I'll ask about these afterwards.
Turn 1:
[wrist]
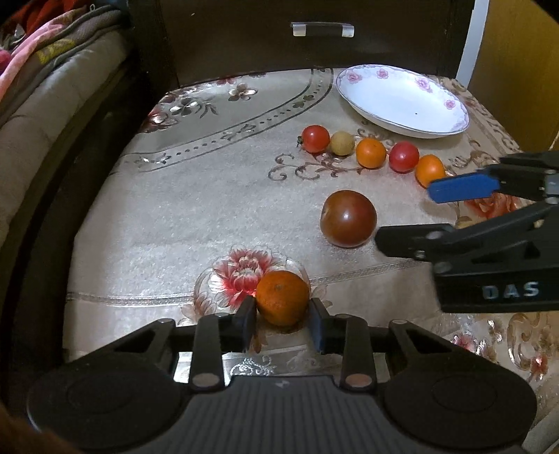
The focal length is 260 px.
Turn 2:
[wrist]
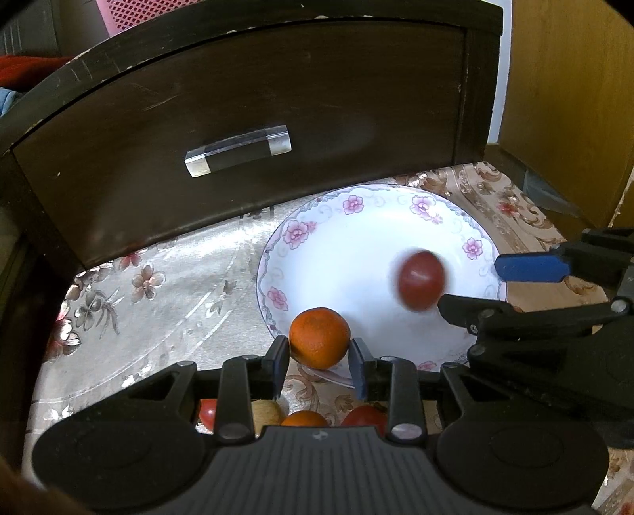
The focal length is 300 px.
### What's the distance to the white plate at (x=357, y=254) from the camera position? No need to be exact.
About 9 inches.

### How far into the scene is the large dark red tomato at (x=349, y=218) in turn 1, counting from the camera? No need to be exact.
About 7 inches.

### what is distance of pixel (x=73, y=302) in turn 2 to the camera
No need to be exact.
About 10 inches.

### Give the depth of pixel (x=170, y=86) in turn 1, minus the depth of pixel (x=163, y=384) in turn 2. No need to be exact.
10 inches.

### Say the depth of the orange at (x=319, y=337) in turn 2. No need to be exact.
About 5 inches.

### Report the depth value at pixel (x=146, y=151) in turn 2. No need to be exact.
About 8 inches.

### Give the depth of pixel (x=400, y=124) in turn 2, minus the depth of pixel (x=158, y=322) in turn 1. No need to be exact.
6 inches.

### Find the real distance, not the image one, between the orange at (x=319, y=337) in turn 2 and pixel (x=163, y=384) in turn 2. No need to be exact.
About 3 inches.

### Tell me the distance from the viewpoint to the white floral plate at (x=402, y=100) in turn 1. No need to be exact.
About 12 inches.

